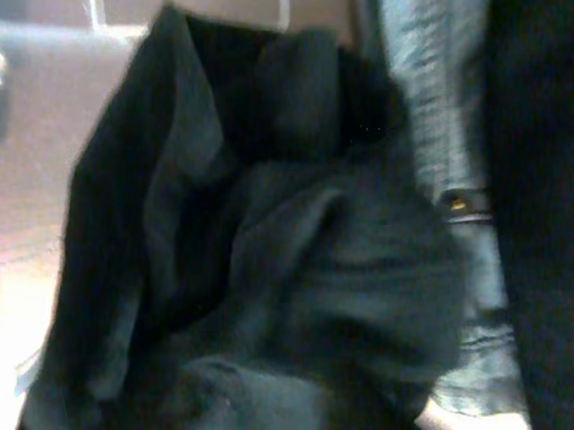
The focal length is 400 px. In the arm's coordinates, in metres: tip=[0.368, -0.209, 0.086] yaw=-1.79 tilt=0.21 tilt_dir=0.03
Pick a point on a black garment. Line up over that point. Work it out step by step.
Black garment: at (568, 34)
Spot straight below the gripper: (266, 235)
Offset right in the picture ≈ 0.073 m
Offset up in the picture ≈ 0.075 m
Picture right, in the arm's axes = (cos(yaw), sin(yaw)) = (cos(-1.79), sin(-1.79)) = (-0.217, -0.976)
Picture up, in the arm's axes = (-sin(yaw), cos(yaw)) = (0.976, -0.217)
Move = offset right × picture right + offset up × picture up = 0.073 × (-0.217, -0.976) + 0.075 × (0.976, -0.217) = (0.057, -0.088) m
Target = tip + move = (0.368, -0.209) + (0.057, -0.088) = (0.425, -0.297) m
Length of the move = √(0.057² + (-0.088)²) = 0.105 m
Already lined up (within 0.02 m)? 0.105 ≥ 0.02, so no
